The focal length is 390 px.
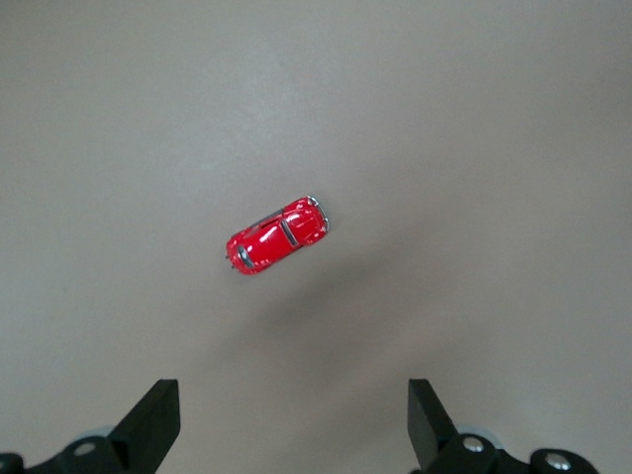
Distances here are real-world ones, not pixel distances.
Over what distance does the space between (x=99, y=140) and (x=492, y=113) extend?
0.41 m

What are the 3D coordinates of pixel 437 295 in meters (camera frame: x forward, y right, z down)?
(0.439, 0.137, 0.066)

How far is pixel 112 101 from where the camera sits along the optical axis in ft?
1.30

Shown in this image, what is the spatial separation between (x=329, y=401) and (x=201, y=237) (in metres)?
0.24

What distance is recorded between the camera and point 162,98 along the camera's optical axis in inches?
15.62

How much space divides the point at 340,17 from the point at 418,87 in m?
0.10

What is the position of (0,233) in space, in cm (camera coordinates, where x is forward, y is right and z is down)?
(41.4, -33.5, -0.3)

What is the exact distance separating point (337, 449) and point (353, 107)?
39.6 cm

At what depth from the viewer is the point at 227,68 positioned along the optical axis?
1.293ft

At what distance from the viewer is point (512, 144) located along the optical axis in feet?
1.35

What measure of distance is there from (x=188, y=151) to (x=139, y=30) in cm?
12.5

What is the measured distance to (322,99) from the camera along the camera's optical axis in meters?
0.40

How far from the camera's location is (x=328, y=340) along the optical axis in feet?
1.47

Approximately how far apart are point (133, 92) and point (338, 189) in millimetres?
231

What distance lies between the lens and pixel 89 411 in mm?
447

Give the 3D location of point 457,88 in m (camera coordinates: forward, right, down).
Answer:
(0.398, 0.145, -0.153)

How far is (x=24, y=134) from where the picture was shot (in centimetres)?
39.9

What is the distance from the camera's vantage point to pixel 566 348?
45.0 cm
